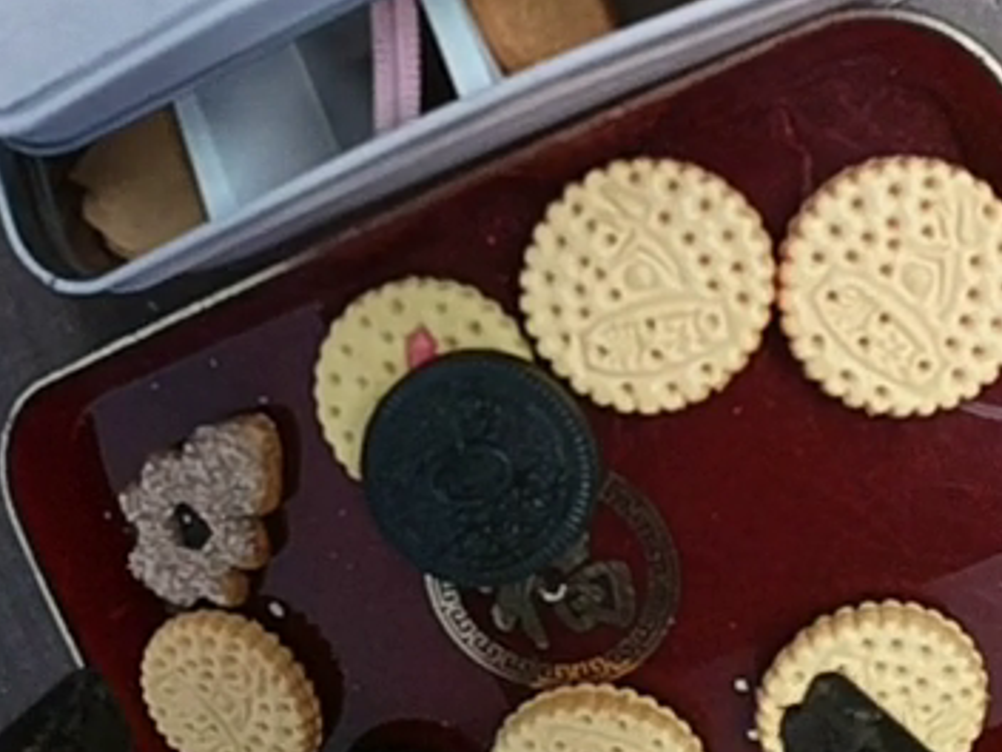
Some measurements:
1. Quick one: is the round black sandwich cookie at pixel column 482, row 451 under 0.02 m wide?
No
